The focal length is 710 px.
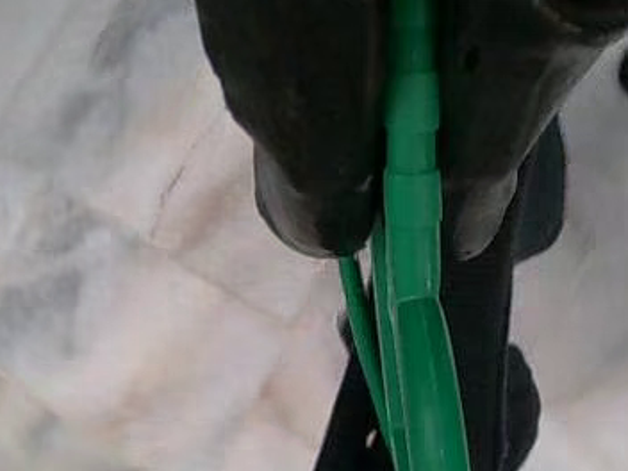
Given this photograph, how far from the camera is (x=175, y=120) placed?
2.671 ft

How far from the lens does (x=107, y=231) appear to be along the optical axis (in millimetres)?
855

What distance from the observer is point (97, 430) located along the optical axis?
0.892 meters

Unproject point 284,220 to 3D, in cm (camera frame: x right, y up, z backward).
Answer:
(-0.4, 0.2, -8.8)

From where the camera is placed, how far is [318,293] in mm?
793

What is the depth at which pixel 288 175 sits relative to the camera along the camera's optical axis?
0.075m

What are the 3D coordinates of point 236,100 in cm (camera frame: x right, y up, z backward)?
(-0.7, 1.3, -6.8)

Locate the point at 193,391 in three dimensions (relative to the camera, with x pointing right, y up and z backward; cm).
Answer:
(-14.5, -18.8, -85.0)

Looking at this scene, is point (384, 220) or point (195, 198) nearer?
point (384, 220)

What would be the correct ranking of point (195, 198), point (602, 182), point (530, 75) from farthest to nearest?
point (195, 198), point (602, 182), point (530, 75)

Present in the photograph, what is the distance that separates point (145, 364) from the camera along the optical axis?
86.3 cm

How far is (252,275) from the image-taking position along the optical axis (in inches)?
31.92

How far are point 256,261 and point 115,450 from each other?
1.042 ft

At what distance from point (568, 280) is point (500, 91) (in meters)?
0.685

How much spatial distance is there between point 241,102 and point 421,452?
51mm

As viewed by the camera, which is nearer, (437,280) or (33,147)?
(437,280)

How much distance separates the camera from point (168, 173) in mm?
824

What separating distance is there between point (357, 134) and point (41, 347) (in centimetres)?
91.2

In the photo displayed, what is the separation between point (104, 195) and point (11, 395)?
30.1 cm

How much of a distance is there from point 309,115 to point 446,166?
0.018 meters

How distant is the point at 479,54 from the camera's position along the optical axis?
63 mm

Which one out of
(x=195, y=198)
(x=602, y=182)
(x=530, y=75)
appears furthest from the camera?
(x=195, y=198)

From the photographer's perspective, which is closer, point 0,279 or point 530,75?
point 530,75
